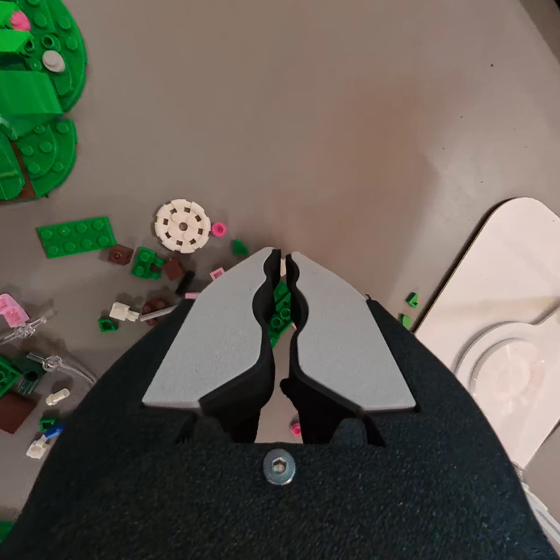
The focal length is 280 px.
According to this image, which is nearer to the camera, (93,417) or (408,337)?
(93,417)

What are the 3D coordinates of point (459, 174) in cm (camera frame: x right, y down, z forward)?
(11.4, -6.7, 17.5)

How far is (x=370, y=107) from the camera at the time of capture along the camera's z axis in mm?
156

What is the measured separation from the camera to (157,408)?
6.3 centimetres

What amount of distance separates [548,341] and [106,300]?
11.98 inches

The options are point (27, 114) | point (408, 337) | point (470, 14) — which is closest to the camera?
point (408, 337)

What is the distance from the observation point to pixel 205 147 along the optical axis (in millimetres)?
146

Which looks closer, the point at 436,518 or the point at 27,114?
the point at 436,518

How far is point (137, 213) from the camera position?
148 millimetres

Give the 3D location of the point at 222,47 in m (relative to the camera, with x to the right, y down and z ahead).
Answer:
(-0.029, -0.117, 0.137)

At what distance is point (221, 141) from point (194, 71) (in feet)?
0.111

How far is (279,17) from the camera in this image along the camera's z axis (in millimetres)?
138

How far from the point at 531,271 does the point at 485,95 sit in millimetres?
123

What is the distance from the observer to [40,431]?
164mm

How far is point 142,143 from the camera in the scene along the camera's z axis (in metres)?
0.141

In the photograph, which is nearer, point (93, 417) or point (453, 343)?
point (93, 417)

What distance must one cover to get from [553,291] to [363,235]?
0.157 metres

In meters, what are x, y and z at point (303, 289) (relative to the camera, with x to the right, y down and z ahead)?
(0.008, 0.003, 0.099)

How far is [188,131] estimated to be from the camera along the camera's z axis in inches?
5.63

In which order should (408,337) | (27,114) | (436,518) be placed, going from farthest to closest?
(27,114) > (408,337) > (436,518)

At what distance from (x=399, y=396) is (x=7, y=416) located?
0.201m

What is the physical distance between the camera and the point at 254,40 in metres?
0.139

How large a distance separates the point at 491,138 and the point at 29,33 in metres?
0.246
